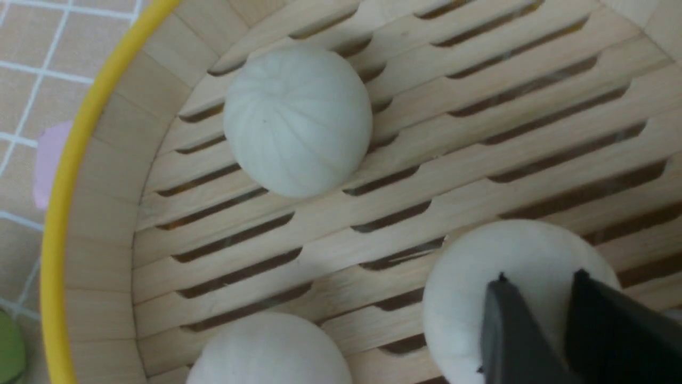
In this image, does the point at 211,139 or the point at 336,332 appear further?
the point at 211,139

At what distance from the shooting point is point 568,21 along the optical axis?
0.535 ft

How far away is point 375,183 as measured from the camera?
0.17 metres

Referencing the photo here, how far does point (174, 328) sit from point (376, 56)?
0.410ft

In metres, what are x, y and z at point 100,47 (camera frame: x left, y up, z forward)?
(0.138, 0.084, 0.267)

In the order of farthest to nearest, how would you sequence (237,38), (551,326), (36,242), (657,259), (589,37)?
(36,242)
(237,38)
(589,37)
(657,259)
(551,326)

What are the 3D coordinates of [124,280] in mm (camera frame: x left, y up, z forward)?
(84, -30, 180)

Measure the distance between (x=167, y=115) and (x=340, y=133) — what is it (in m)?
0.08

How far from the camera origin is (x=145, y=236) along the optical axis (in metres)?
0.19

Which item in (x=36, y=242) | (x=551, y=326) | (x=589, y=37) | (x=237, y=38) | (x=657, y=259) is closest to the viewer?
(x=551, y=326)

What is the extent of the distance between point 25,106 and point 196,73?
0.500 feet

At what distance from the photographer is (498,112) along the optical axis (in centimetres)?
16.6

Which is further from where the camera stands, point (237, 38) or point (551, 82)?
point (237, 38)

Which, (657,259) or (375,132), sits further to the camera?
(375,132)

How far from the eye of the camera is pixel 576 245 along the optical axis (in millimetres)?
123

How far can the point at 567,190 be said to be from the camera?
15.1 cm

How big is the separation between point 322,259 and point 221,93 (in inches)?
3.10

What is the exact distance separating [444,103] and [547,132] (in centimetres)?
3.6

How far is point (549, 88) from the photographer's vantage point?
0.16 meters

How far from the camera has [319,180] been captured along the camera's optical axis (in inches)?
6.05

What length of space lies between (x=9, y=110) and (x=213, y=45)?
0.564ft

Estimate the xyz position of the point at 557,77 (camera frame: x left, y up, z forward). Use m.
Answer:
(-0.069, 0.041, 0.162)

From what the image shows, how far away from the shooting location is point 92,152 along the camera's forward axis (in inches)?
6.54
